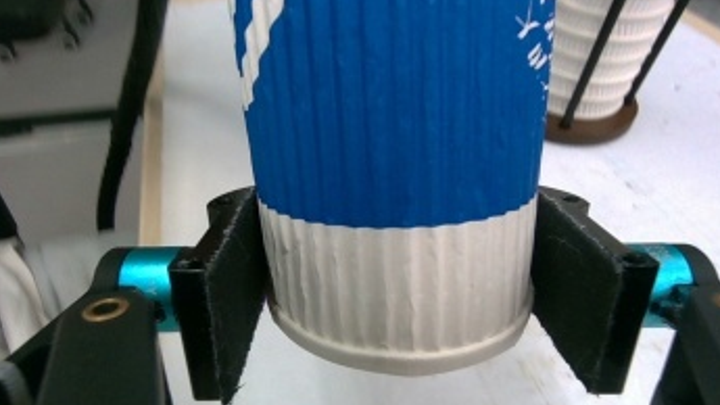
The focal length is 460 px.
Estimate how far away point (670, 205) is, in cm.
28.3
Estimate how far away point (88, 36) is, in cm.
169.7
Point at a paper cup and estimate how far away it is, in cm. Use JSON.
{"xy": [395, 182], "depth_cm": 7.6}
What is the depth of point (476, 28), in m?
0.068
